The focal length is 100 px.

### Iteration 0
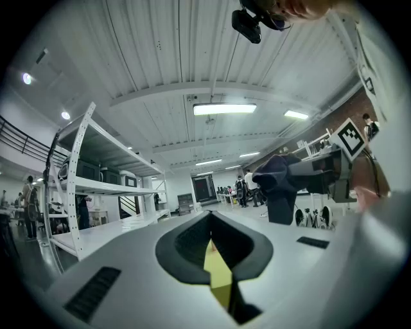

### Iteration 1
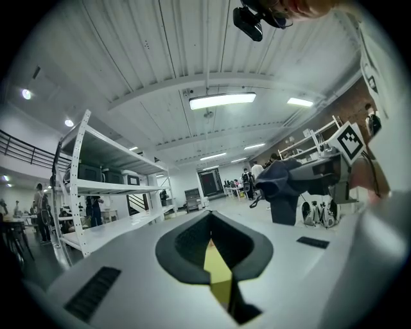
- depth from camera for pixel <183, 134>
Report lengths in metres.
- 2.76 m
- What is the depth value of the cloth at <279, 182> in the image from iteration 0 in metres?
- 0.17 m
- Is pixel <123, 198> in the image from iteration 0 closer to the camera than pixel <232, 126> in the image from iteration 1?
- No
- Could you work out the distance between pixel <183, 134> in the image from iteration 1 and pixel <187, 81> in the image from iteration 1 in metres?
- 1.70 m
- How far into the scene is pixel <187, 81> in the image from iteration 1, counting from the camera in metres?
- 1.13 m
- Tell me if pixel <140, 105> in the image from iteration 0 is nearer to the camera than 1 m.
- No
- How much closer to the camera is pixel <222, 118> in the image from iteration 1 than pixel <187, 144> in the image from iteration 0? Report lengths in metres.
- 0.54 m
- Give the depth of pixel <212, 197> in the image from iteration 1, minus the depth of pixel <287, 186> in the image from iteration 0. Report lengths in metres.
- 5.67 m
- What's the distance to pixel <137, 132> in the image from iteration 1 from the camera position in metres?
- 1.96 m
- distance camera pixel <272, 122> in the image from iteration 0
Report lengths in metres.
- 2.74 m
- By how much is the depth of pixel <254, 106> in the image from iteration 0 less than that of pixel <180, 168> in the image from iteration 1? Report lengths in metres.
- 4.26 m
